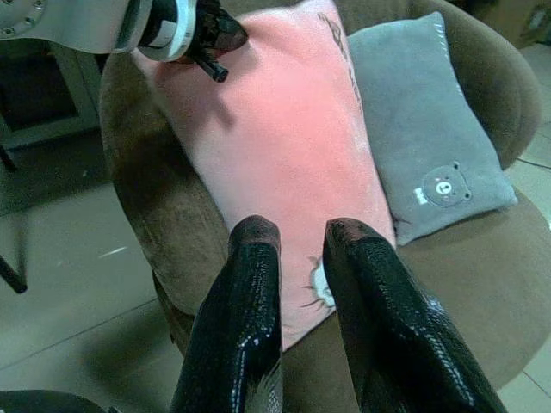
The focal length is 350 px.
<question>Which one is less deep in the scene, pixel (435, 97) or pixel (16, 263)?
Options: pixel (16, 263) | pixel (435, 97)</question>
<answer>pixel (435, 97)</answer>
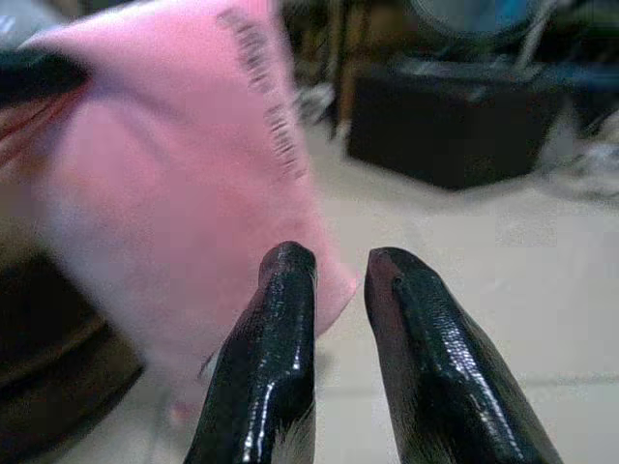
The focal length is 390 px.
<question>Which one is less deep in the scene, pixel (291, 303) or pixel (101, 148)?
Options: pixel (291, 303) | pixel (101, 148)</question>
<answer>pixel (291, 303)</answer>
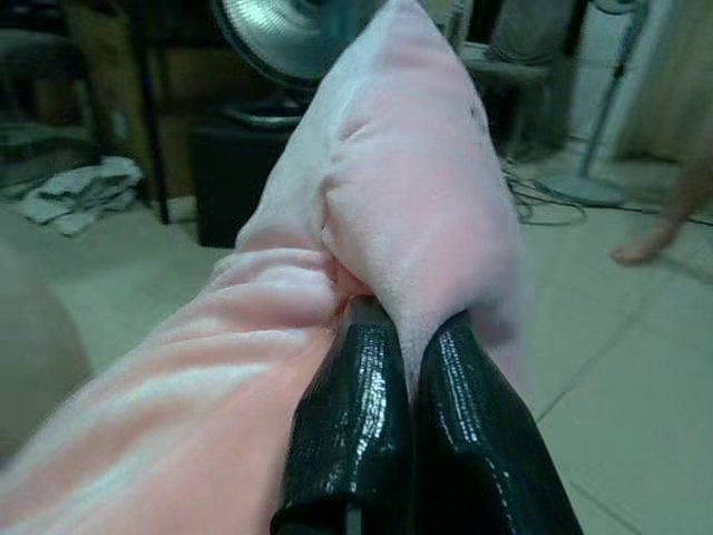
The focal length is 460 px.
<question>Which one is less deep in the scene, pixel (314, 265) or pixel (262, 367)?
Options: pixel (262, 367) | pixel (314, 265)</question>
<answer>pixel (262, 367)</answer>
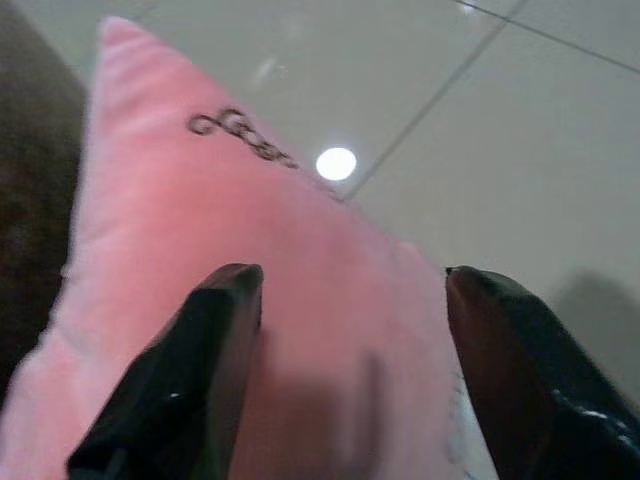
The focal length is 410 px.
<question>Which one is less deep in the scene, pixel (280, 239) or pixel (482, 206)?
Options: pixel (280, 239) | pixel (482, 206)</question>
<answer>pixel (280, 239)</answer>
